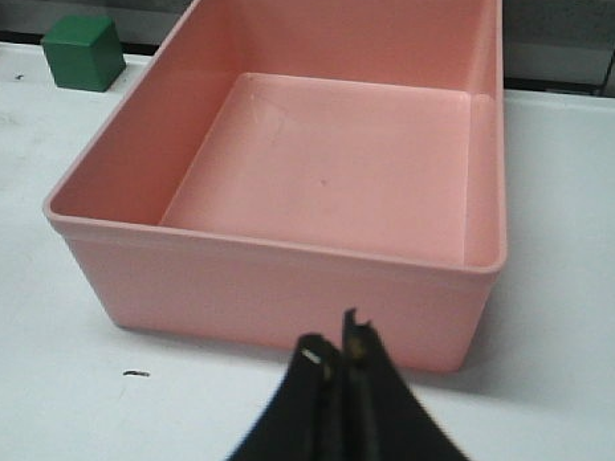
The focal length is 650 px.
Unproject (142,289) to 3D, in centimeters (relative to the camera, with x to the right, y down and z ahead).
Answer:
(-9.4, 3.4, 37.9)

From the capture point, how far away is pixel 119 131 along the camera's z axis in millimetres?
412

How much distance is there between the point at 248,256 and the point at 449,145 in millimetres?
261

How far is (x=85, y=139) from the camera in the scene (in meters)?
0.56

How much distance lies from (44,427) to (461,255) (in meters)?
0.28

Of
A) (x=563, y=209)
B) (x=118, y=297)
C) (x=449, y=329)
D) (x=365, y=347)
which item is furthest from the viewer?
(x=563, y=209)

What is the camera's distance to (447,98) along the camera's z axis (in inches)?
22.81

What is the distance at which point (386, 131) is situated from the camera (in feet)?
1.80

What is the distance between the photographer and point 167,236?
13.20 inches

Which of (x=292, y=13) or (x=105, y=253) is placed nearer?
(x=105, y=253)

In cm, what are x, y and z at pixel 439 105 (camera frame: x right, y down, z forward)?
(11.7, -11.1, 57.2)

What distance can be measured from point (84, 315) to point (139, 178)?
96mm

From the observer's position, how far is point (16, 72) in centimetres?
63.3

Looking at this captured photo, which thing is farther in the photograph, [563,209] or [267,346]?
[563,209]

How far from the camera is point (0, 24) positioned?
66.5 cm

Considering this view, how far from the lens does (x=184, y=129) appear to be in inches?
20.02

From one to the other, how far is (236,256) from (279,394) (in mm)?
248

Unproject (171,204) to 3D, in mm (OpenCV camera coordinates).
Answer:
(-102, -20, 494)

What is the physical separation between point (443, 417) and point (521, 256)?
139 mm

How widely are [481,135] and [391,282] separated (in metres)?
0.18

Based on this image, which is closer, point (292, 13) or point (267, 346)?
point (267, 346)

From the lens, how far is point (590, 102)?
22.51 inches

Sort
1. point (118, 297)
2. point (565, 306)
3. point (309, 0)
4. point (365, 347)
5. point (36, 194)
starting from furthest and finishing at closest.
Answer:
point (309, 0) → point (36, 194) → point (565, 306) → point (118, 297) → point (365, 347)
